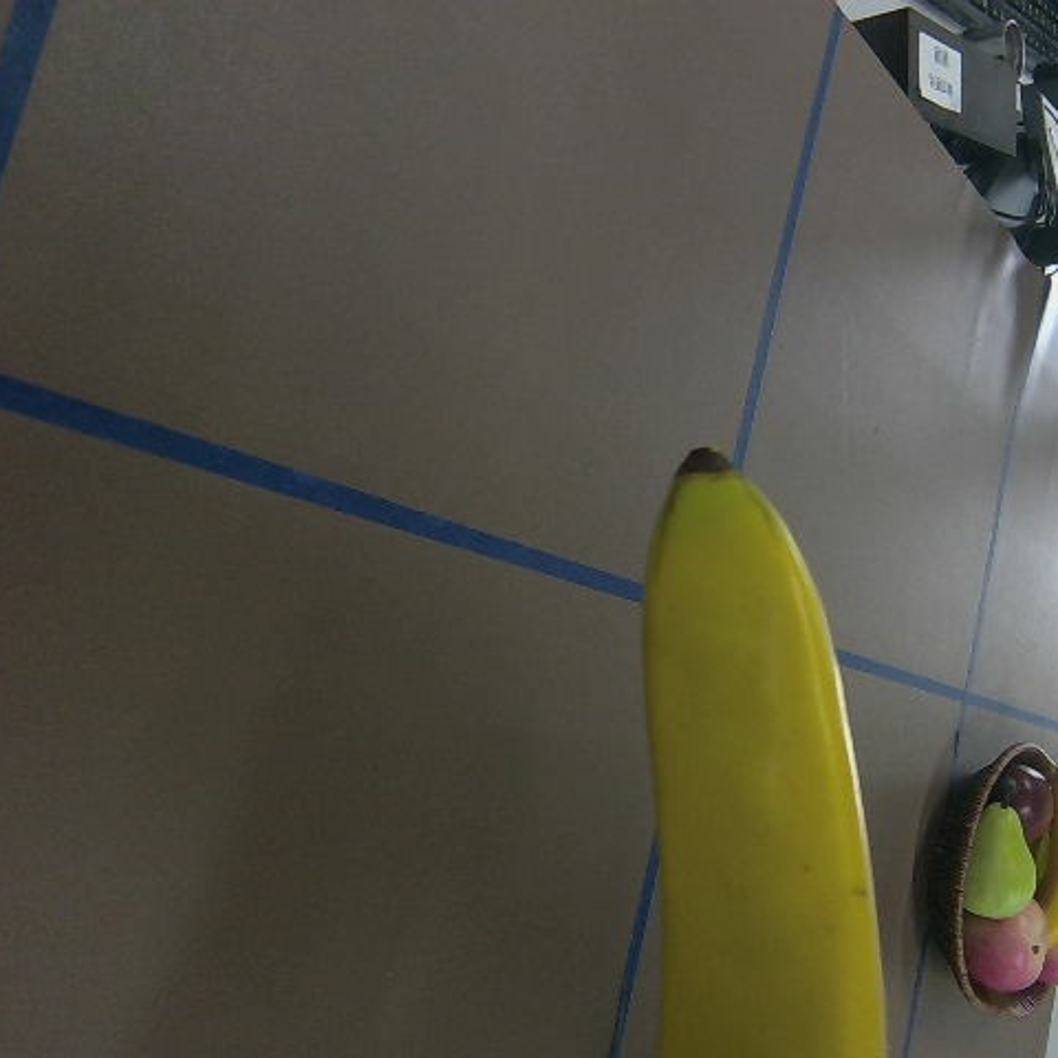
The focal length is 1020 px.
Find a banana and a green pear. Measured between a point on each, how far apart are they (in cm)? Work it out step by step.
Banana: at (757, 843), depth: about 16.0 cm
Green pear: at (1001, 876), depth: about 82.9 cm
Difference across the image: about 33.8 cm
Depth difference = 82.9 - 16.0 = 66.9 cm
Total distance = sqrt(difference across the image^2 + depth difference^2) = sqrt(33.8^2 + 66.9^2) = 75.0 cm
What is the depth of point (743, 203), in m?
0.590
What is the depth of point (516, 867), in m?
0.493
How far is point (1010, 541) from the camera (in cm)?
95.2
